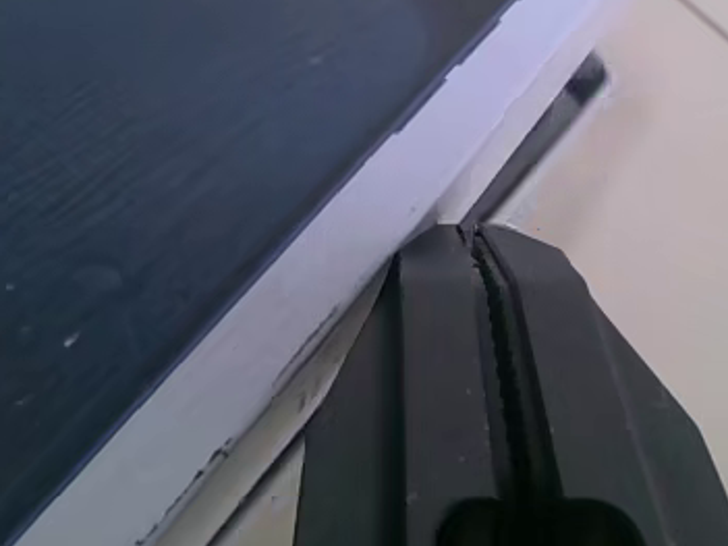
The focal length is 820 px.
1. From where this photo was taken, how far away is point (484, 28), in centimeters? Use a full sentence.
Along the camera's viewing axis, point (484, 28) is 11 centimeters out.
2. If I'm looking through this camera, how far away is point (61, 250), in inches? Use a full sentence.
Point (61, 250) sits 3 inches from the camera.
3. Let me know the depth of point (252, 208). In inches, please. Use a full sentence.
Point (252, 208) sits 4 inches from the camera.
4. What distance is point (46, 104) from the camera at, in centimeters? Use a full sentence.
From the lens, point (46, 104) is about 9 centimeters away.
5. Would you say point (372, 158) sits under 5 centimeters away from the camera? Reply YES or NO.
NO
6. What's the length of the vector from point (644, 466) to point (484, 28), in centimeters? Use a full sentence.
The direct distance between point (644, 466) and point (484, 28) works out to 7 centimeters.
